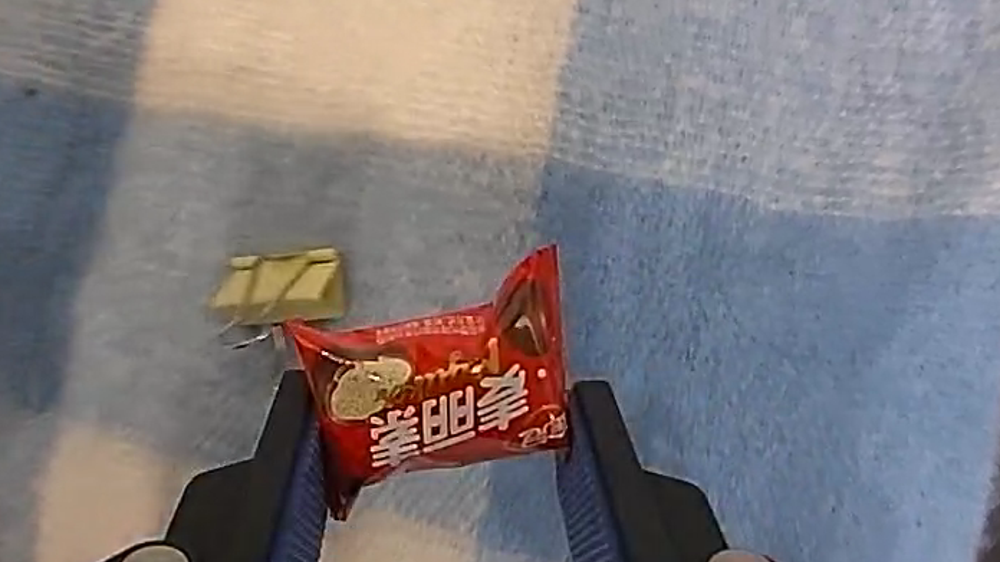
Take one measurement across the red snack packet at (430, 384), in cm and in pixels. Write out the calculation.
True size ≈ 3.3 cm
Edge pixels: (316, 418), (564, 345)
Size in the image = √((564 − 316)² + (418 − 345)²) = 259 px
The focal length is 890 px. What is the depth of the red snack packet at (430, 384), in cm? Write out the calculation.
Distance = focal length × true size / size in the image = 890 × 3.3 / 259 = 11.3 cm
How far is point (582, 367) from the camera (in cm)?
21.8
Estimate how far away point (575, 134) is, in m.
0.231
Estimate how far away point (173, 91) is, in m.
0.255
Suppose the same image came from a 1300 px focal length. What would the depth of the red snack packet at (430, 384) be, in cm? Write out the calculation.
Distance = focal length × true size / size in the image = 1300 × 3.3 / 259 = 16.6 cm
